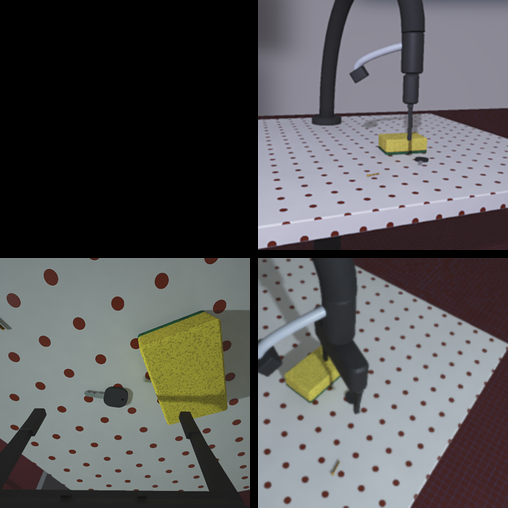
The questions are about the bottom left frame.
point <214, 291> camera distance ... 13.6 centimeters
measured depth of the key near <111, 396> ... 19.3 centimeters
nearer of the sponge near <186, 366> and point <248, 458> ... the sponge near <186, 366>
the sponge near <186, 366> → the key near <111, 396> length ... 9.1 centimeters
